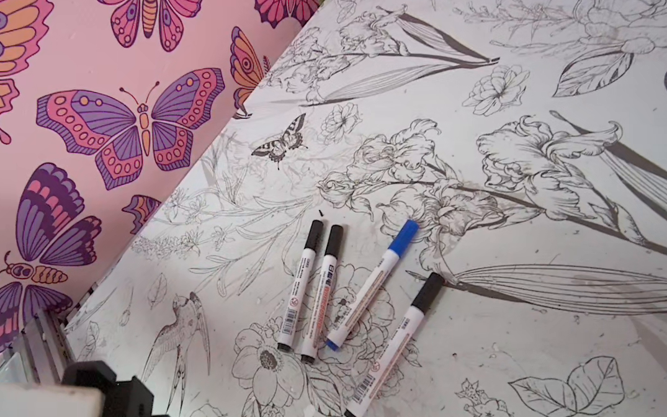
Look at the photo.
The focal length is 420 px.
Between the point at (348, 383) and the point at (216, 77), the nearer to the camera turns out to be the point at (348, 383).
